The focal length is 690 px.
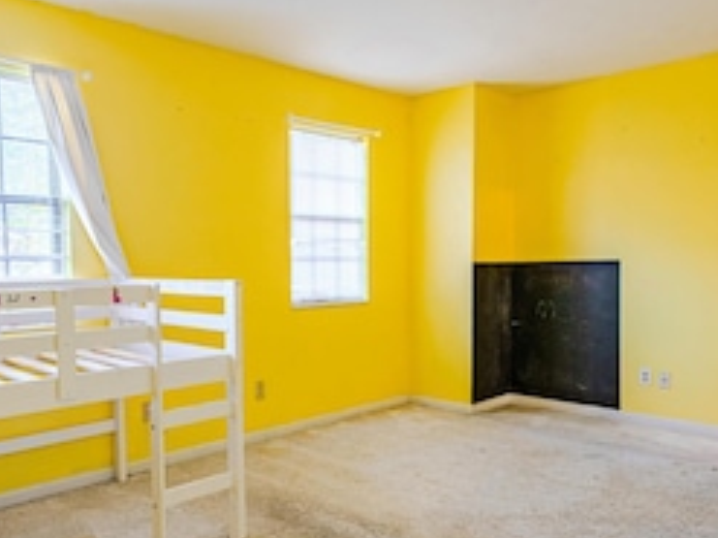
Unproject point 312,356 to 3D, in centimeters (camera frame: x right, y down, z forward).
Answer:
(-37, 63, 477)

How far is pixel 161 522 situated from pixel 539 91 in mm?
4354

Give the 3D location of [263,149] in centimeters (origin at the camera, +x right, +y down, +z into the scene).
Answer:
(-66, -74, 445)

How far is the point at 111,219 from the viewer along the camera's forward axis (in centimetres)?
350

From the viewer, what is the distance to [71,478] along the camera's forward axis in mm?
3320

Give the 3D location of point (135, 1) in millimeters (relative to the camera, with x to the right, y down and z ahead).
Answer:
(-1121, -1288, 3354)

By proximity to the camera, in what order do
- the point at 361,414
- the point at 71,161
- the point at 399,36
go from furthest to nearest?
1. the point at 361,414
2. the point at 399,36
3. the point at 71,161

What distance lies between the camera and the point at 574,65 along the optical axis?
4.86 metres

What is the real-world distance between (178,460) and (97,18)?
7.97 ft

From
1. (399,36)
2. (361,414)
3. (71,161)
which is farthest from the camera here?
(361,414)

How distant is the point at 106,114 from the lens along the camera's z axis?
3556 millimetres

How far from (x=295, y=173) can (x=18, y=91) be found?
196cm

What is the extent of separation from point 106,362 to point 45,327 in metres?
0.62

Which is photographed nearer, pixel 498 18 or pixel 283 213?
pixel 498 18

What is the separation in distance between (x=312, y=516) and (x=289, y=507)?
0.15 metres

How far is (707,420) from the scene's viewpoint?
15.4ft

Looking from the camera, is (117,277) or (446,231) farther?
(446,231)

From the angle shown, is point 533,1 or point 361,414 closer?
point 533,1

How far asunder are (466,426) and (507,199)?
185 centimetres

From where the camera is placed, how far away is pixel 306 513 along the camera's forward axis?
311 centimetres

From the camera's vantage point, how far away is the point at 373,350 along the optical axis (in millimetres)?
5275

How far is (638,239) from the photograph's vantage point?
504cm

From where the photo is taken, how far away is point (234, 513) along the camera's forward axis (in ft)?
9.01
